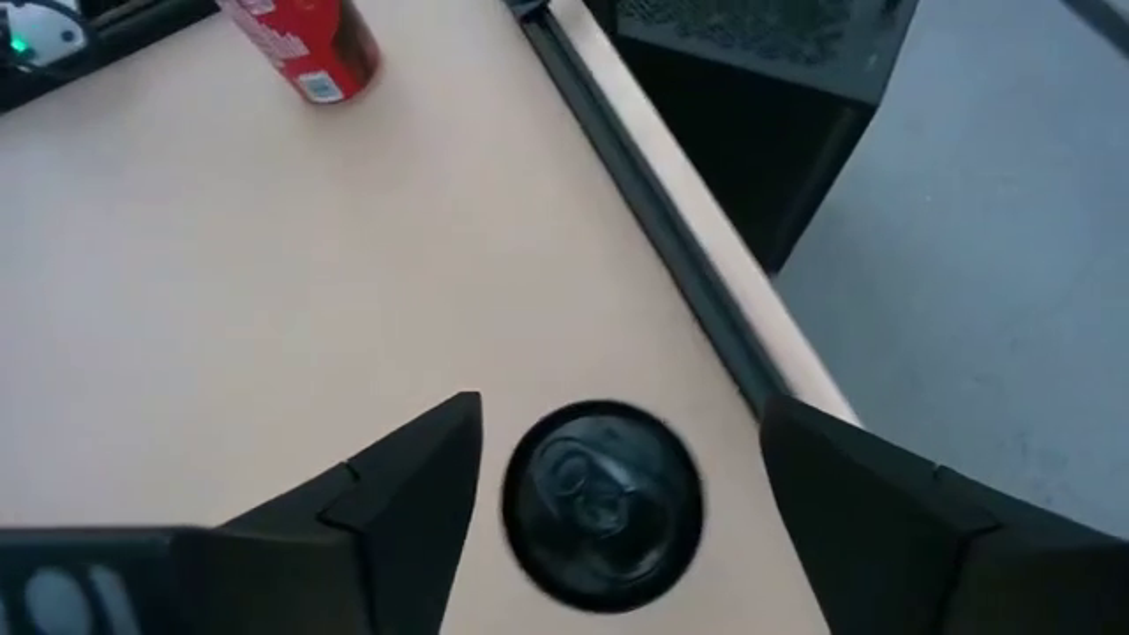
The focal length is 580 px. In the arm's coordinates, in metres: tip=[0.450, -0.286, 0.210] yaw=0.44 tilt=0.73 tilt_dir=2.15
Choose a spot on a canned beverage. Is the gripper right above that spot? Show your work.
Canned beverage: at (311, 36)
Going straight down, the gripper lands at: (639, 495)
Gap right in the picture ≈ -0.179 m
Gap up in the picture ≈ 0.250 m
Picture right, in the arm's axes = (cos(yaw), sin(yaw)) = (cos(0.44), sin(0.44)) = (0.905, 0.426)
Picture up, in the arm's axes = (-sin(yaw), cos(yaw)) = (-0.426, 0.905)
Move = gap right × picture right + gap up × picture up = -0.179 × (0.905, 0.426) + 0.250 × (-0.426, 0.905) = (-0.268, 0.150) m
New position = tip + move = (0.450, -0.286) + (-0.268, 0.150) = (0.182, -0.136) m
Length of the move = √((-0.268)² + 0.150²) = 0.307 m
Lined up (within 0.02 m)? 0.307 ≥ 0.02, so no
